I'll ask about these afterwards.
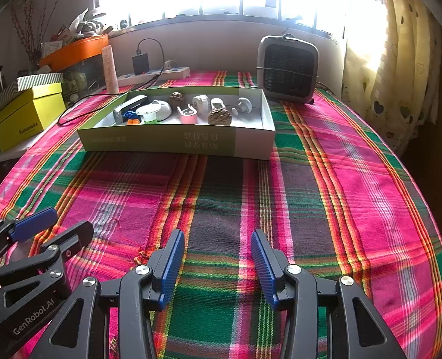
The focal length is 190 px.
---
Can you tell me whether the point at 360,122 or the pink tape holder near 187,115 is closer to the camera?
pink tape holder near 187,115
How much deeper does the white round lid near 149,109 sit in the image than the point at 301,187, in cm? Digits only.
4.9
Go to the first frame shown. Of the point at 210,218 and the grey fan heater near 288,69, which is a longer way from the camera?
grey fan heater near 288,69
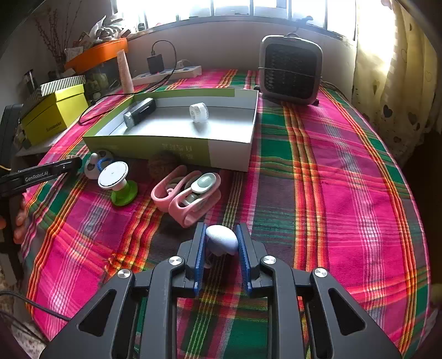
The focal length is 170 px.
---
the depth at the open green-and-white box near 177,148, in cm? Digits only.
16.2
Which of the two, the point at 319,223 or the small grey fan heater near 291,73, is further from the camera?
small grey fan heater near 291,73
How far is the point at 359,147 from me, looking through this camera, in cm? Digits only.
19.3
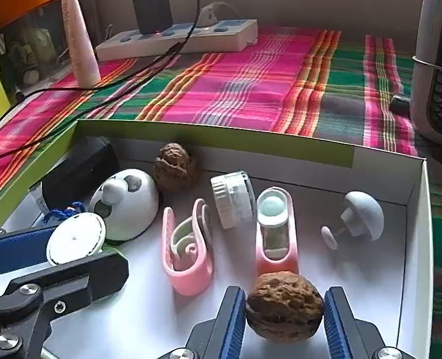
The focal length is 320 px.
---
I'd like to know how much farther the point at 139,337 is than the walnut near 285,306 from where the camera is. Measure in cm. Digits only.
2.9
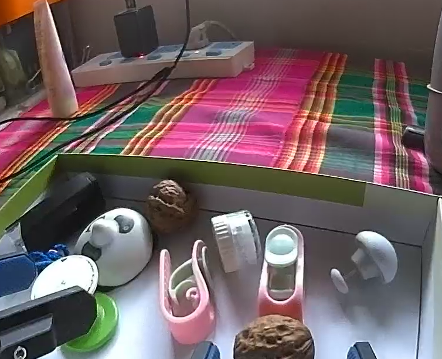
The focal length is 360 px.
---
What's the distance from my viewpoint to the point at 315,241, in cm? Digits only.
17.9
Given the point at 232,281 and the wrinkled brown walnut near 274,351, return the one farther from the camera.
point at 232,281
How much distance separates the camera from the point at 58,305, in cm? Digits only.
10.9
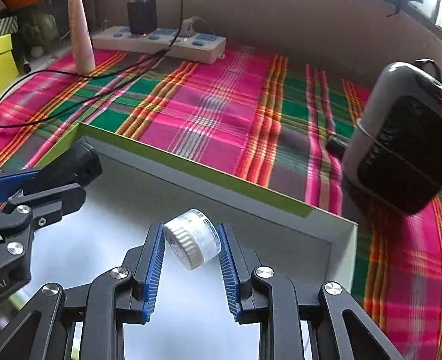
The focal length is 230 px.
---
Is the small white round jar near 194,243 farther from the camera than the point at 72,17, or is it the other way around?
point at 72,17
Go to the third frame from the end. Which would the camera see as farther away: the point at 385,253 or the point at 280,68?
point at 280,68
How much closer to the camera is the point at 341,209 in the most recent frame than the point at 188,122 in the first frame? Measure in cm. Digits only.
4.0
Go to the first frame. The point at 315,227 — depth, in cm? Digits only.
13.1
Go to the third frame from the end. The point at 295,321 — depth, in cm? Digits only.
9.9
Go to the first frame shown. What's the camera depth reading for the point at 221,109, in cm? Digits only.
22.1
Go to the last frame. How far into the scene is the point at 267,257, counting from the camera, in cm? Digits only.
15.8
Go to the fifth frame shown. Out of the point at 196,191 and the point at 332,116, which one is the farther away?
point at 332,116
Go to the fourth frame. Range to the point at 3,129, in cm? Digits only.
42.8
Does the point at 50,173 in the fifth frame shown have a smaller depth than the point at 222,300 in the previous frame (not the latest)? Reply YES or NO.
YES.
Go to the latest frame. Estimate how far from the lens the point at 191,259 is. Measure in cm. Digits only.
10.1
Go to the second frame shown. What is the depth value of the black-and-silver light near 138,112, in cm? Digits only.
24.6
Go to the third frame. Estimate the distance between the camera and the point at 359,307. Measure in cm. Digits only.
11.8
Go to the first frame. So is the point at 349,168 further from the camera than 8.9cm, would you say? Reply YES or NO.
YES.
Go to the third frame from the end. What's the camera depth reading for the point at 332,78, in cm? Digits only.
28.9
